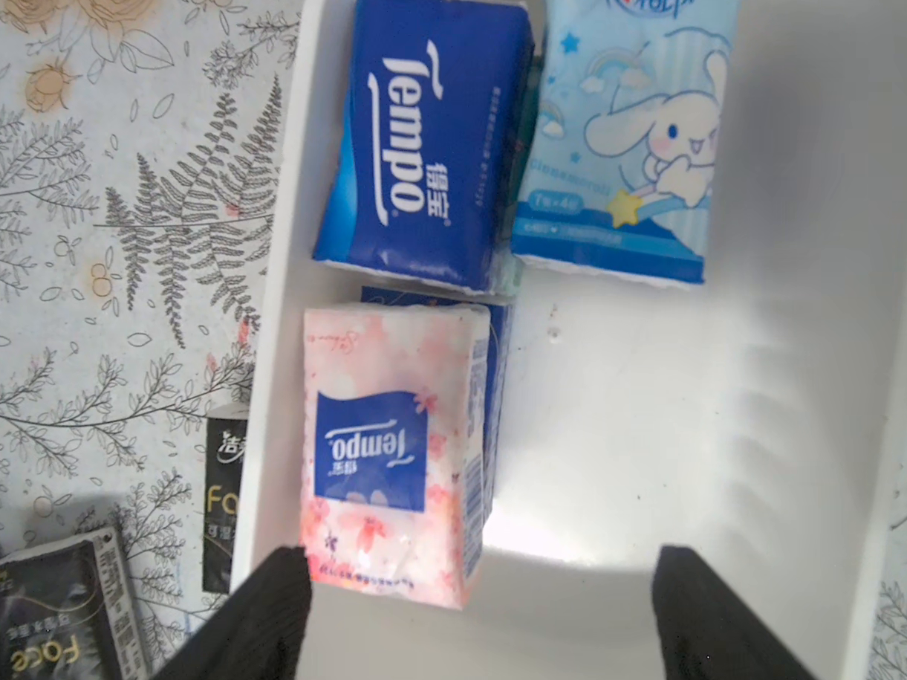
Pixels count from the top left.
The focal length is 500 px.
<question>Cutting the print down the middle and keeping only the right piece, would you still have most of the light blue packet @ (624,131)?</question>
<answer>yes</answer>
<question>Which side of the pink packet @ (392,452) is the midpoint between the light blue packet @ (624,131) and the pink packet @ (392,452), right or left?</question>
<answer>right</answer>
